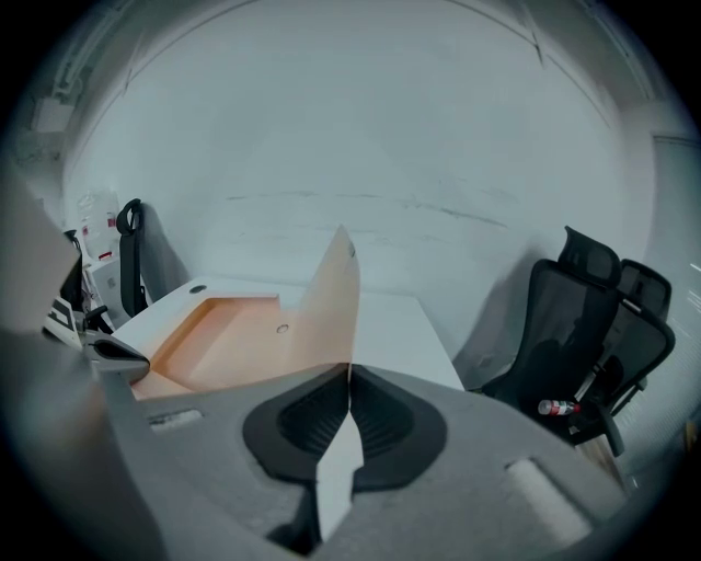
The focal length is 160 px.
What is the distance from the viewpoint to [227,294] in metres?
0.368

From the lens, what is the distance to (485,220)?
0.472m

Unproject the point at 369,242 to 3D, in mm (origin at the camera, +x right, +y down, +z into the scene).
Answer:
(59, -124, 529)

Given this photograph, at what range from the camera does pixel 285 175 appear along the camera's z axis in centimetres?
45.1

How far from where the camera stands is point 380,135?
0.394 m

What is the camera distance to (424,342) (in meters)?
0.363

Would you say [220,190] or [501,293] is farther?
[501,293]

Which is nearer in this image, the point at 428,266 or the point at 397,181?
the point at 397,181

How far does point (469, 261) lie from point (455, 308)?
20.4cm

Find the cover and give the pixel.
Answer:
(334,289)

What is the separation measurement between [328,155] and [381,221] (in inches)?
10.42

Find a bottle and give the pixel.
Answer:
[559, 407]

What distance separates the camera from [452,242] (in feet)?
1.682

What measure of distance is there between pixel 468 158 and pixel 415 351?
0.605 m

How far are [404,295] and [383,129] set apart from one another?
1.818 feet

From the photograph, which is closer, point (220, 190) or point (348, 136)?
point (348, 136)

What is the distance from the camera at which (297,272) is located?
22.86 inches

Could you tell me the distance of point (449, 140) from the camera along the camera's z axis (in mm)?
381

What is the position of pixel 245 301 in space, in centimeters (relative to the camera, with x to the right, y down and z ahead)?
(-26.8, 5.4, 37.6)
